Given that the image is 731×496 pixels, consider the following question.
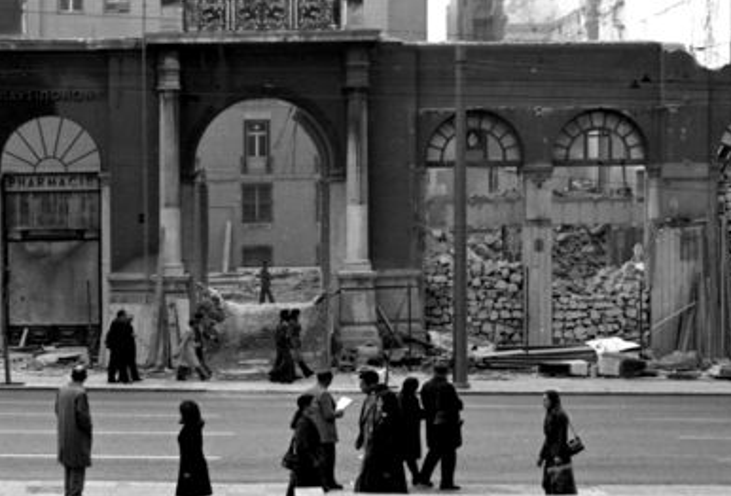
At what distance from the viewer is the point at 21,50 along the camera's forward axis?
37.3 metres

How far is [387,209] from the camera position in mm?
37428

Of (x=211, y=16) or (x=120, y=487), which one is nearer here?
(x=120, y=487)

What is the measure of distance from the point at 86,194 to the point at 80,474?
22129 millimetres

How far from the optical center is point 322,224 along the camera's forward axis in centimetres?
4163

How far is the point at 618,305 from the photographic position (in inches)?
1502

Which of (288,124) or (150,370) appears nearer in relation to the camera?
(150,370)

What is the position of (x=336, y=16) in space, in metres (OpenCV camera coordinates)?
(-0.69, -5.47, 37.58)

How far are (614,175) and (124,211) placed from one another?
23.2 metres

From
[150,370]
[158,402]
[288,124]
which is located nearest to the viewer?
[158,402]

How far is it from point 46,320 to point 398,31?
23.6 metres

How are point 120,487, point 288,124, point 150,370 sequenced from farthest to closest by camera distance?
point 288,124 > point 150,370 > point 120,487

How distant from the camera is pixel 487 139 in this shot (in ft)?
124

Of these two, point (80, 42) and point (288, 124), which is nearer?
point (80, 42)

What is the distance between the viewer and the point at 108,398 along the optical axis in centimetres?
2884

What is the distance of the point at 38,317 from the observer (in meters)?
37.7

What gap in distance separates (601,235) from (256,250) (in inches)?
550

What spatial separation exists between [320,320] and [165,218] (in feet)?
14.2

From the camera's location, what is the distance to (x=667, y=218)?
37659 millimetres

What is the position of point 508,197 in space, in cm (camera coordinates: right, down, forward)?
(402, -141, 4481)

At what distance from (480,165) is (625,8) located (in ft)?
93.2

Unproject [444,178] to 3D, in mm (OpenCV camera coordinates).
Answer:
(3043, -2677, 61731)

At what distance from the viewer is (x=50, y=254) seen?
3751 centimetres
